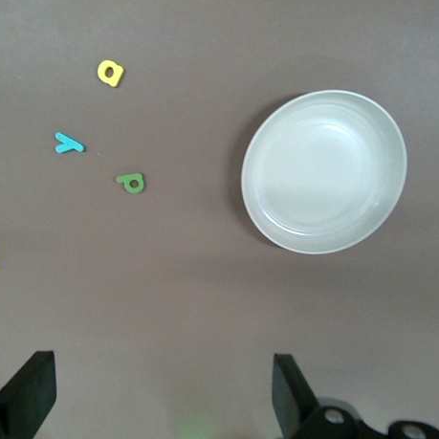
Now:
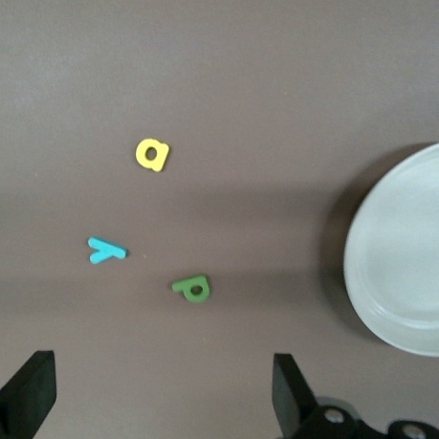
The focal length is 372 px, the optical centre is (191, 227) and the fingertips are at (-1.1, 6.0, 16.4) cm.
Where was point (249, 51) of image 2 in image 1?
[188, 3]
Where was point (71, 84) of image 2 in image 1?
[53, 8]
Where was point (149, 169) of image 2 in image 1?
[107, 84]
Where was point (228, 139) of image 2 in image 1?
[167, 69]
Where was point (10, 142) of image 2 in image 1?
[2, 47]
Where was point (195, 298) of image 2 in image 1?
[132, 190]
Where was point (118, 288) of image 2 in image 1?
[75, 175]
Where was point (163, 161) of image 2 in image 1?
[117, 79]
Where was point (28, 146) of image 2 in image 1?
[15, 53]
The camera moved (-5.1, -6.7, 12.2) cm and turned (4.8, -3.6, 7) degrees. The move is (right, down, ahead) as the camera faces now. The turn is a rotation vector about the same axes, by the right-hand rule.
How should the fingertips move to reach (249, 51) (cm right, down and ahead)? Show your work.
In image 1: (188, 3)
Lens distortion: small
Corrected for the turn = (188, 3) rotated by (-4.8, 3.6, -7) degrees = (187, 44)
Parallax in x = 187 - 249 = -62 px
Pixels from centre = 187 - 191 = -4 px
Depth = (focal length × move right - pixels from centre × move ahead) / parallax = (372 × (-5.1) - (-4) × 12.2) / (-62) = (-1897.2 - (-48.8)) / (-62) = -1848.4 / (-62) = 29.8 cm
Right of the camera ≈ 4.6 cm
Down from the camera ≈ -14.3 cm
From the fingertips = (right, down, depth) - fingertips = (4.6, -14.3, 29.8) - (-1.1, 6.0, 16.4) = (5.7, -20.3, 13.4) cm
If I closed now, would that point be between the fingertips? no
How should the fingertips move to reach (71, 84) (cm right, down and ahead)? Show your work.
In image 1: (53, 8)
Lens distortion: small, but the point shifts too little to triangulate reliably
Depth by eye ≈ 30.7 cm
Right of the camera = (x - centre x) × depth / focal length = (71 - 191) × 30.7 / 372 = -9.9 cm
Down from the camera = (y - centre y) × depth / focal length = (84 - 227) × 30.7 / 372 = -11.8 cm
From the fingertips = (right, down, depth) - fingertips = (-9.9, -11.8, 30.7) - (-1.1, 6.0, 16.4) = (-8.8, -17.8, 14.3) cm
If I closed now, would that point be between the fingertips? no
